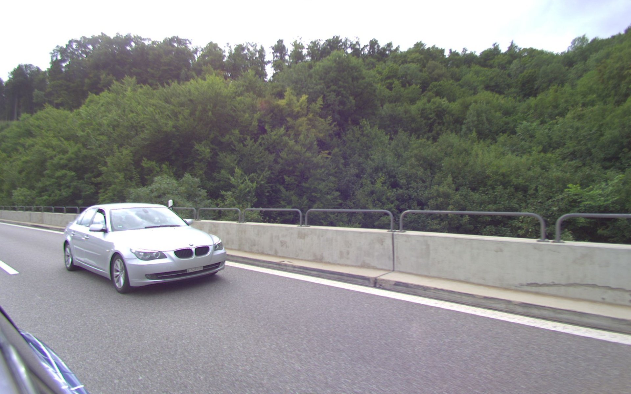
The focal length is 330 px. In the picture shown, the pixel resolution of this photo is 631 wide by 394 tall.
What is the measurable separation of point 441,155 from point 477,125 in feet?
66.1

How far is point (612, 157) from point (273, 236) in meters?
39.4

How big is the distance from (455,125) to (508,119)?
794 centimetres

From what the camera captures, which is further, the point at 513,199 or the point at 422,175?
the point at 422,175

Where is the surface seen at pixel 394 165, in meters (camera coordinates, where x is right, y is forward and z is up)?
(8.77, 34.24, 3.02)

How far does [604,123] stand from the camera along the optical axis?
124 ft

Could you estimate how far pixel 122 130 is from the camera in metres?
32.4

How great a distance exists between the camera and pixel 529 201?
1141 inches

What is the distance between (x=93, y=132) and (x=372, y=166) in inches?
1156

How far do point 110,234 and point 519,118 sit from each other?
57.3 m

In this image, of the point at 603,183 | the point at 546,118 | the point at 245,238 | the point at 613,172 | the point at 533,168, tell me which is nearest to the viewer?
the point at 245,238

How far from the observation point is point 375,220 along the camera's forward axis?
28217 mm

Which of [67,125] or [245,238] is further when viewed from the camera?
[67,125]

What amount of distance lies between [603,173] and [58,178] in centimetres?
4765

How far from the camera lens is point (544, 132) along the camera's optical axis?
4124 centimetres

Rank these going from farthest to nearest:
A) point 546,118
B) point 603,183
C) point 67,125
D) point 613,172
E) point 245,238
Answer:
point 546,118
point 67,125
point 613,172
point 603,183
point 245,238

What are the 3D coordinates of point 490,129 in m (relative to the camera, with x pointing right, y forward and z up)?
(27.80, 50.80, 10.02)

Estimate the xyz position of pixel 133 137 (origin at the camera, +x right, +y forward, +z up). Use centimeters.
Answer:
(-1645, 3045, 531)

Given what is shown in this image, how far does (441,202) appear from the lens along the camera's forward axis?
88.7ft

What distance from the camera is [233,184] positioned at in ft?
84.2

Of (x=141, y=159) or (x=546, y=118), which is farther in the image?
(x=546, y=118)

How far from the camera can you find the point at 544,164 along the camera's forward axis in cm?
3265

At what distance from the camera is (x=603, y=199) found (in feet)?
82.1
